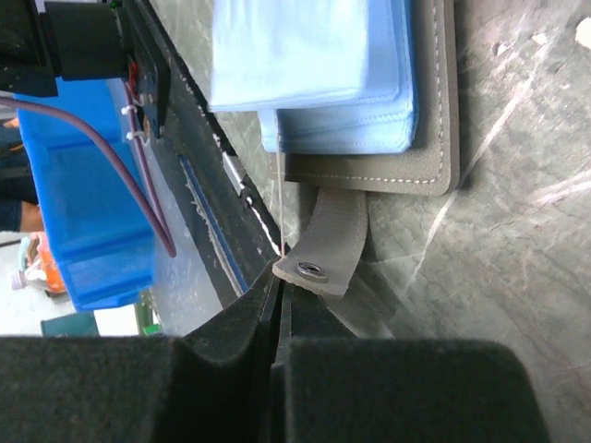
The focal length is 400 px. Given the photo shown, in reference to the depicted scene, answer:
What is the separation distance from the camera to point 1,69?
29.3cm

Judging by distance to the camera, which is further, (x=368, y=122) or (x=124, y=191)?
(x=124, y=191)

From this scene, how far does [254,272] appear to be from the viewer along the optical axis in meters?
0.24

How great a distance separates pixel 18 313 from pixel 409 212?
3.03 metres

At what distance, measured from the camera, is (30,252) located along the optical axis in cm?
252.4

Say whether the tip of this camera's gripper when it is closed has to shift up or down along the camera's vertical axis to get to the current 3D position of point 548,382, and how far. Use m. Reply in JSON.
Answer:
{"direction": "down", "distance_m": 0.019}

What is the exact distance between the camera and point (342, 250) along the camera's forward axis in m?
0.13

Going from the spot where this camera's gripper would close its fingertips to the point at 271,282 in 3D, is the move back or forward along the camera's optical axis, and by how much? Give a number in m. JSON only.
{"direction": "back", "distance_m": 0.032}

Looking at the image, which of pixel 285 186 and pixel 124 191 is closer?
pixel 285 186

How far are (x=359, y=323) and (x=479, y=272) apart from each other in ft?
0.21

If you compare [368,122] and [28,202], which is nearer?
[368,122]

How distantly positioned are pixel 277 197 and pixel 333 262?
0.236ft

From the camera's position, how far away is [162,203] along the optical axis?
419 mm

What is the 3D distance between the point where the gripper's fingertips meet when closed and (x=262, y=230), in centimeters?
6.7

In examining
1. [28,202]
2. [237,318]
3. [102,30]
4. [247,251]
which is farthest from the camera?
[28,202]

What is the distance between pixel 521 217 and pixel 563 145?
18 mm

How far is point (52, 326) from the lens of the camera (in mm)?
2373

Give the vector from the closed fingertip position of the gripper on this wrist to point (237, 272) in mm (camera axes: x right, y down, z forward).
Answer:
(-34, 15, 111)

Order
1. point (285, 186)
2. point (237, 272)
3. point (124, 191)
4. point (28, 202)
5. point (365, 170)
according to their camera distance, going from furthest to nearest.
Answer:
point (28, 202) > point (124, 191) > point (237, 272) > point (285, 186) > point (365, 170)

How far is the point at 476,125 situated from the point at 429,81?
1.5cm

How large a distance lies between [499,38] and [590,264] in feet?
0.16

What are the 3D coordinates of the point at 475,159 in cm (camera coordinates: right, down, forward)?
(4.3, -1.5, 9.5)

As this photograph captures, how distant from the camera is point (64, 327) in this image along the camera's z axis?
235.3cm

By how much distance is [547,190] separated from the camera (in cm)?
8.2

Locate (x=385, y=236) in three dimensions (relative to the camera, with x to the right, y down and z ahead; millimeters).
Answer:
(29, 5, 130)

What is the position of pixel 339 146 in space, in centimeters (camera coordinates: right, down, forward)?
(1.4, -2.3, 12.3)

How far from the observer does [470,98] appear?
0.09 meters
